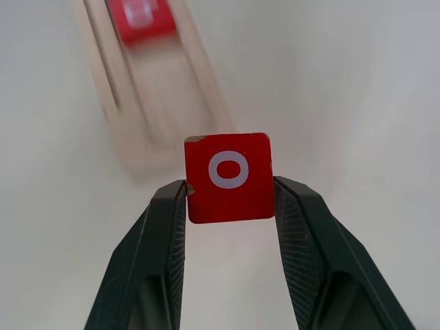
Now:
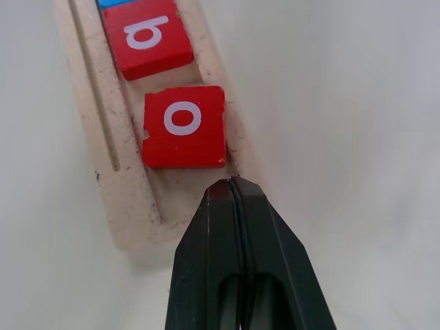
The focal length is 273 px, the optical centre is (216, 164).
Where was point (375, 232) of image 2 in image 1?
[313, 164]
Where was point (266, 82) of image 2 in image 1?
[234, 58]
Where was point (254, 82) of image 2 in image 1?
[224, 58]
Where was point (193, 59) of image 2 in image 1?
[178, 40]
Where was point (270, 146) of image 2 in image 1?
[236, 105]
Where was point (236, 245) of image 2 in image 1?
on the gripper
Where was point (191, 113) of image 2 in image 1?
moved
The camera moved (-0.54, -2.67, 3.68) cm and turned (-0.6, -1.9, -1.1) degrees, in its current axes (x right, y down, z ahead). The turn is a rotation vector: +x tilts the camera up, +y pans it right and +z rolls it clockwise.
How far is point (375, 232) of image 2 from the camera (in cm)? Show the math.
In image 1: (313, 164)
Lens distortion: small
Without the rotation = (313, 164) rotated by (0.6, 1.9, 1.1) degrees = (323, 163)
Shift in y = 163 − 232 = -69 px
Pixels from centre = 163 − 164 = -1 px
Depth = (focal length × move down − pixels from centre × move ahead) / shift = (273 × (-2.67) − (-1) × 3.68) / (-69) = (-728.91 − (-3.68)) / (-69) = -725.23 / (-69) = 10.5 cm
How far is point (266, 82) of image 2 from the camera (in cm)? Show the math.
In image 1: (234, 58)
Lens distortion: small
Without the rotation = (234, 58) rotated by (0.6, 1.9, 1.1) degrees = (245, 55)
Shift in y = 55 − 82 = -27 px
Pixels from centre = 55 − 164 = -109 px
Depth = (focal length × move down − pixels from centre × move ahead) / shift = (273 × (-2.67) − (-109) × 3.68) / (-27) = (-728.91 − (-401.12)) / (-27) = -327.79 / (-27) = 12.1 cm
